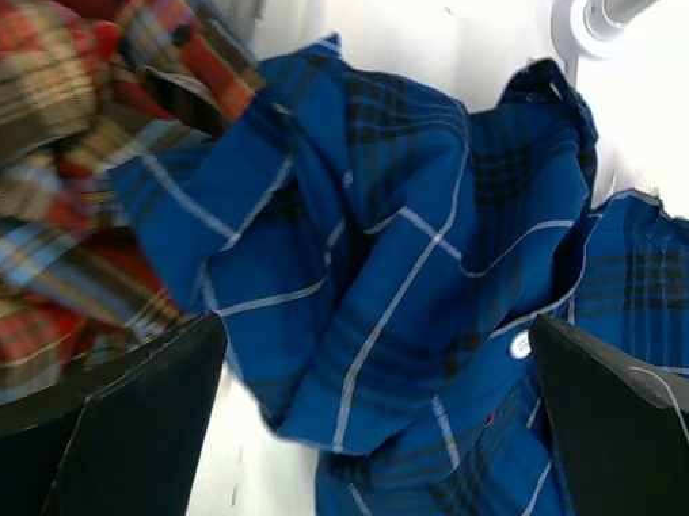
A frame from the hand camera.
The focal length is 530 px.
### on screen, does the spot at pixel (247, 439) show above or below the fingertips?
below

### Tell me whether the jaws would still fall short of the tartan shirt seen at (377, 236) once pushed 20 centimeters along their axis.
no

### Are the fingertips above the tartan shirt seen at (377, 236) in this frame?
no

